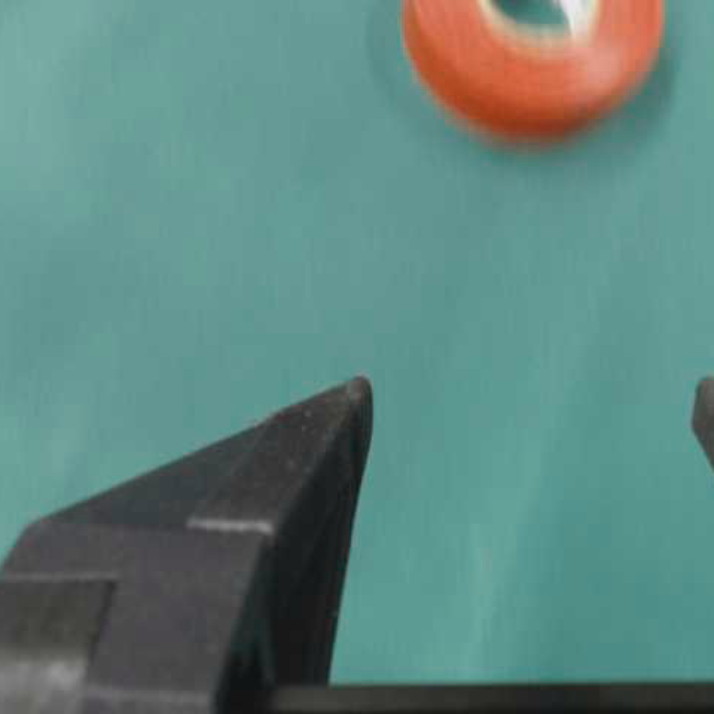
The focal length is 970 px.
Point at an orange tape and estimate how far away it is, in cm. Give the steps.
Location: (531, 51)
Edge pixels: (417, 71), (649, 71)
Size in pixels = 649 − 417 = 232 px
Actual size ≈ 6.6 cm
Distance from the camera = focal length × actual size ÷ size in pixels = 970 × 6.6 ÷ 232 = 27.6 cm
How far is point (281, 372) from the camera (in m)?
0.255
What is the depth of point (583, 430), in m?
0.261
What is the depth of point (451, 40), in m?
0.265
